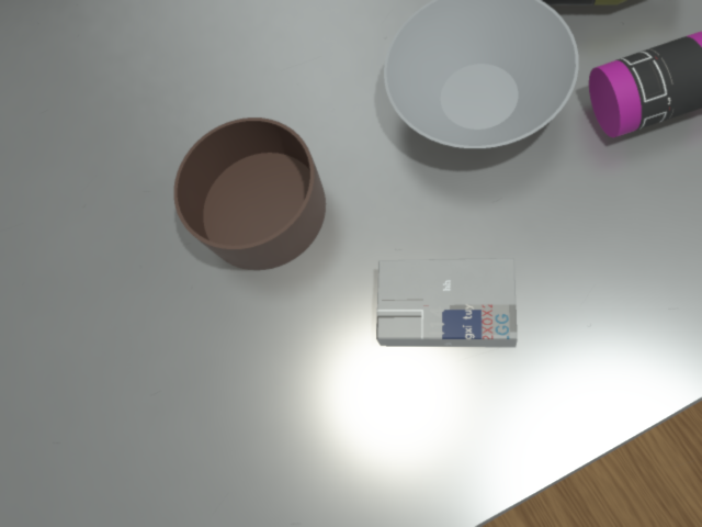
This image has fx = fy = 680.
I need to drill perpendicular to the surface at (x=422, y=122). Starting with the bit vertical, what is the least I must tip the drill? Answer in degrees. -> 48
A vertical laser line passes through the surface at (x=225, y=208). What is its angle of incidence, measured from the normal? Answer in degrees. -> 0
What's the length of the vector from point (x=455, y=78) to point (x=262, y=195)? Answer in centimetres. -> 18.3
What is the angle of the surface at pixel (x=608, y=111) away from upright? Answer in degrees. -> 0
